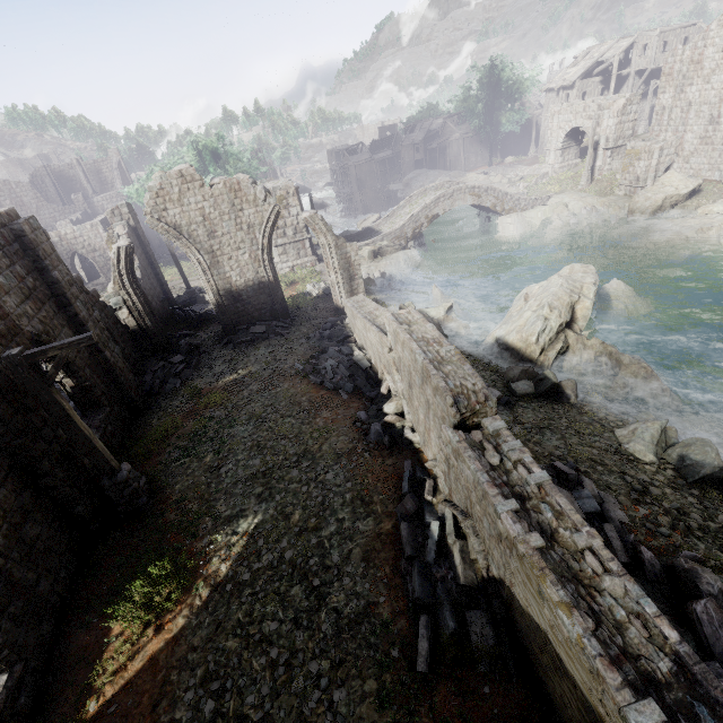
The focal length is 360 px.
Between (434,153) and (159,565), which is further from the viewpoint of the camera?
(434,153)

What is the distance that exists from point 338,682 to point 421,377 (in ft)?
17.4

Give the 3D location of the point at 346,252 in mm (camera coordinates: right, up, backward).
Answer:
(-777, 5551, -18406)

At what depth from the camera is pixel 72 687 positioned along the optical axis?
6.16 m

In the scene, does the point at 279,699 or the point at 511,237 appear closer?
the point at 279,699

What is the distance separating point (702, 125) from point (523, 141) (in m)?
36.7

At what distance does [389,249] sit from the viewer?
99.5 feet

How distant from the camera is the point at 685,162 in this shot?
1102 inches

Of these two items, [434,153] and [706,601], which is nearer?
[706,601]

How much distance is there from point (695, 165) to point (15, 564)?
42.2 meters

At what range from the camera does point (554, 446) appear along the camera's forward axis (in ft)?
29.7

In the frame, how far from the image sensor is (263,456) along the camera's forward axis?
1013 cm

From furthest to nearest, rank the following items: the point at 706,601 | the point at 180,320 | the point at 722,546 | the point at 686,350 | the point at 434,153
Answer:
the point at 434,153 > the point at 180,320 > the point at 686,350 > the point at 722,546 > the point at 706,601

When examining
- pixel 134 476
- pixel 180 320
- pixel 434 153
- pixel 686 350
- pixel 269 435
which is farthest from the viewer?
pixel 434 153

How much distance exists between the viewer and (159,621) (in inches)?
266

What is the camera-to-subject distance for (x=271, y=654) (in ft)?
19.4

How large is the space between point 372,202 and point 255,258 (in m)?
59.1

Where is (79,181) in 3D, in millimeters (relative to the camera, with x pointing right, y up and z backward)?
(-40958, 26184, -52531)

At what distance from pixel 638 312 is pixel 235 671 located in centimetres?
2219

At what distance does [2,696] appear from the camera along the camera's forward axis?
560 centimetres

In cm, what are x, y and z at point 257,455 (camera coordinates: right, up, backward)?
(-296, -267, -1023)

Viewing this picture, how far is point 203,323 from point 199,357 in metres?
5.29

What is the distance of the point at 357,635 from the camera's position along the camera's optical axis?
5898 millimetres
